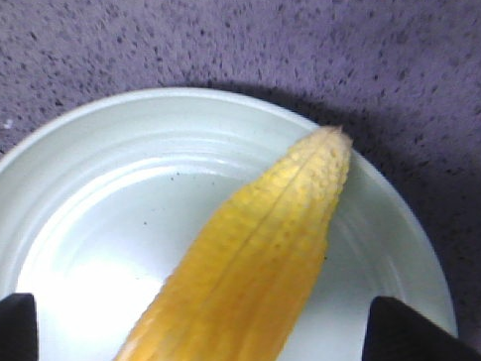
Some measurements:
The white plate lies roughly 4.0 inches from the fingertips.
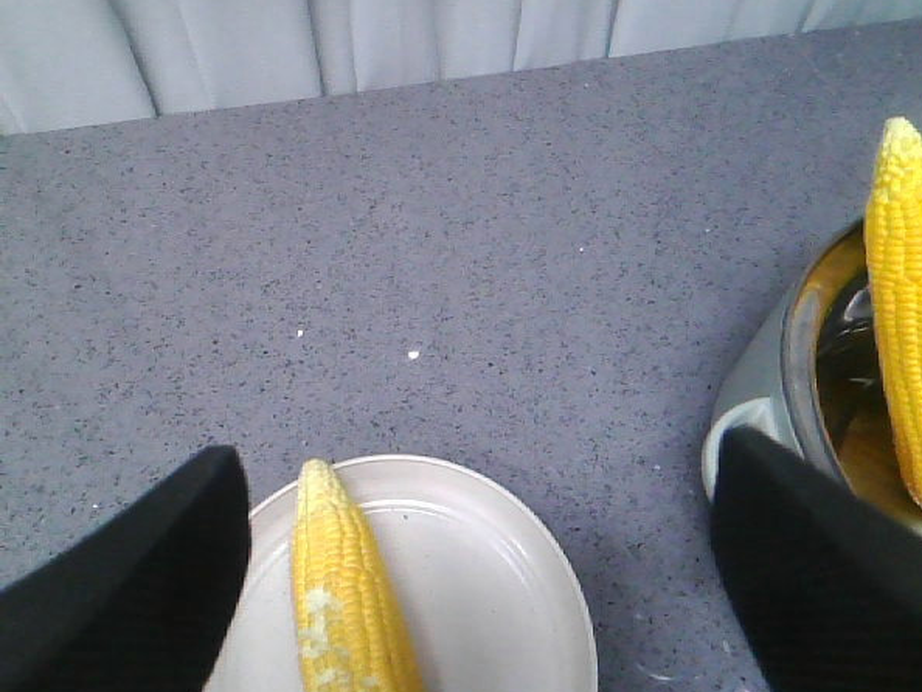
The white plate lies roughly 11.6 inches from the fingertips.
